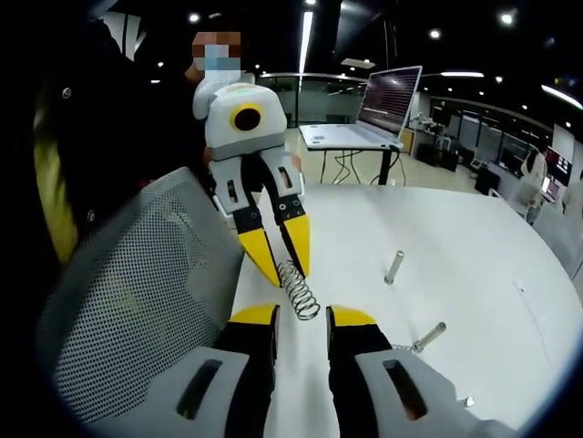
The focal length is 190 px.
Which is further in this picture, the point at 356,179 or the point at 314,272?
the point at 356,179

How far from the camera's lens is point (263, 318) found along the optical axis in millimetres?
90

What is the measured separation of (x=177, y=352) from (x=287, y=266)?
0.518 ft

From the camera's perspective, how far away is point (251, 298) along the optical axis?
245 mm

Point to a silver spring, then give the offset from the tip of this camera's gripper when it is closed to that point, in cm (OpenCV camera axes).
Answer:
(299, 288), offset (-0.4, -1.4, 0.8)

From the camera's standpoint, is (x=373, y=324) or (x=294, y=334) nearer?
(x=373, y=324)

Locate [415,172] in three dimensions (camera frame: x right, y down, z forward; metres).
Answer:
(2.286, -0.975, 3.196)

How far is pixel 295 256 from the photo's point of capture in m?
0.149

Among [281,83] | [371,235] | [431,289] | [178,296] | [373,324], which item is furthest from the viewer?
[281,83]

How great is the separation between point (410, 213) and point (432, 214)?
7.8cm

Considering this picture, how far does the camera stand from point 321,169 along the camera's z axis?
298.1cm

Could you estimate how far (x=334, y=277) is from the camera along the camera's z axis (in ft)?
0.916

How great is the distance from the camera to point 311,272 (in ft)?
0.947

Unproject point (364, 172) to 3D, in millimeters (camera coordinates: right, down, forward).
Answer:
(1091, -827, 3005)

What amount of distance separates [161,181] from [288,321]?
239mm

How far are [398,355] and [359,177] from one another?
2996 mm

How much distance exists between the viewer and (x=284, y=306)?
23.8cm

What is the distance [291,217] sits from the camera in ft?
0.509
